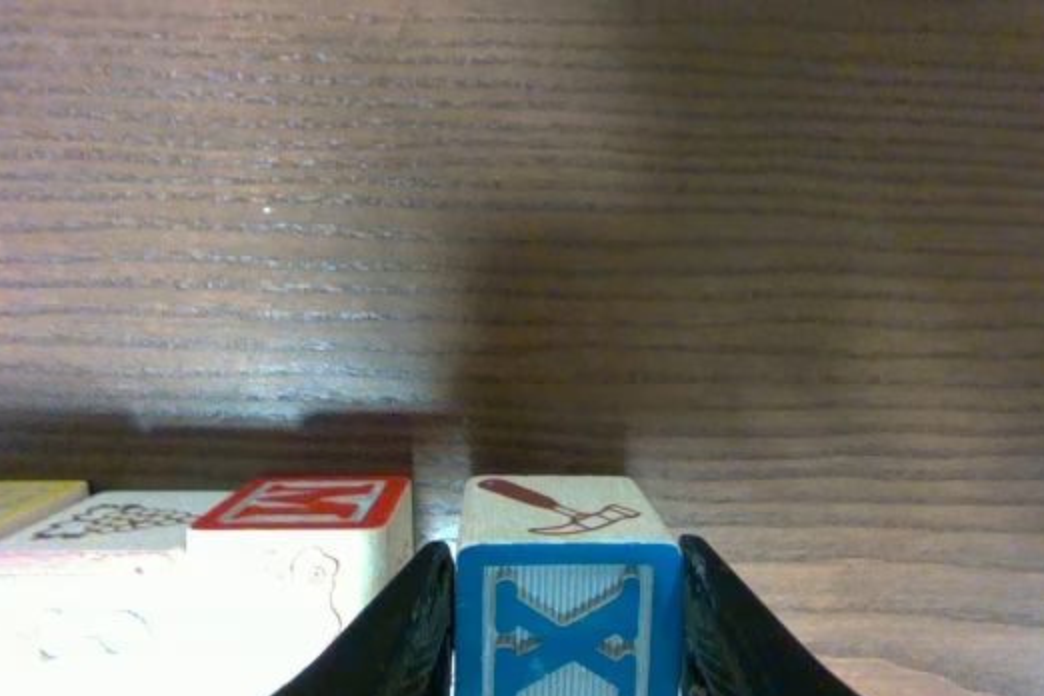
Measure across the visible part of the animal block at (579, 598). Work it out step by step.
Physical span ≈ 2.8 cm
Edge pixels: (456, 598), (680, 598)
Span in pixels = 680 − 456 = 224 px
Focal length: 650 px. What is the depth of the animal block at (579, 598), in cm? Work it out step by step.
Depth = focal length × physical span ÷ span in pixels = 650 × 2.8 ÷ 224 = 8.1 cm
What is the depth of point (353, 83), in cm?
12.0
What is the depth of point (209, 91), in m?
0.119
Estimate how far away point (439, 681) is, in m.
0.082
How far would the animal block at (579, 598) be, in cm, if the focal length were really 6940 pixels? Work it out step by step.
Depth = focal length × physical span ÷ span in pixels = 6940 × 2.8 ÷ 224 = 86.8 cm
